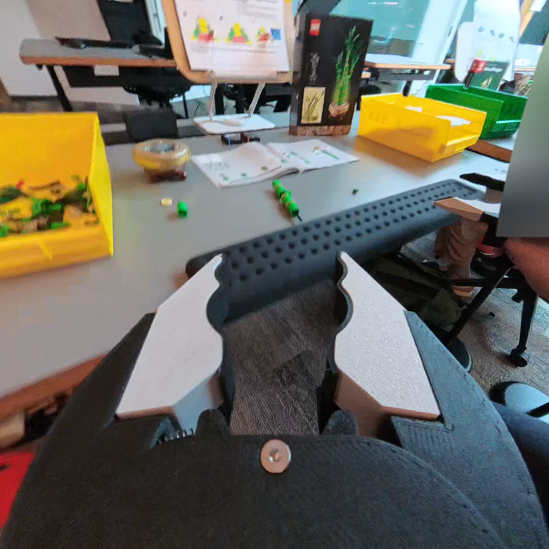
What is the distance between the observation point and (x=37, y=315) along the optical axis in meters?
0.279

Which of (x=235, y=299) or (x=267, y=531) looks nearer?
(x=267, y=531)

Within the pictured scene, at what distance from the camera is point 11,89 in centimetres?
334.8

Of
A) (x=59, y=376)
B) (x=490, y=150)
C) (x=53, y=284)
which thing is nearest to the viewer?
(x=59, y=376)

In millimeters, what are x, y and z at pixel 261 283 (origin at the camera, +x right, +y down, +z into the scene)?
(-14, 11, 302)

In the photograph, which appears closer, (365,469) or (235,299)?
(365,469)

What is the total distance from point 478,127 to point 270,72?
609mm

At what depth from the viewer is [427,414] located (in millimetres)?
59

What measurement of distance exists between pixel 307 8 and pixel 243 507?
243.4 cm

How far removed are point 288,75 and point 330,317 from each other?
2.989 feet

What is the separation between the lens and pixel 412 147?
70.6cm

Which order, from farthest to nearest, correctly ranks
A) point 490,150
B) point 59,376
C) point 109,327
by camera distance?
point 490,150 → point 109,327 → point 59,376

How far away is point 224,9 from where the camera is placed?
0.627 meters

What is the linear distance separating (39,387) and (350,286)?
0.290 m

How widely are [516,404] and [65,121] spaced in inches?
58.53

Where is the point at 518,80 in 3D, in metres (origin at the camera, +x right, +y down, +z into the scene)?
(1.177, -0.926, 1.198)

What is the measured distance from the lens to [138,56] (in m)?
1.527

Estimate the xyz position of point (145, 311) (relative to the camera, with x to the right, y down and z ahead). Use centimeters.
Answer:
(-14.1, 4.2, 28.9)

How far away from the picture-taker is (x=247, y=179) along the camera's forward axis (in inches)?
21.42

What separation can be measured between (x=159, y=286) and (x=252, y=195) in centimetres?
26.5

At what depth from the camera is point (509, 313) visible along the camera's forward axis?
1.234m

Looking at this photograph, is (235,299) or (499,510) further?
(235,299)

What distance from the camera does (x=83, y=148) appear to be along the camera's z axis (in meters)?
0.479
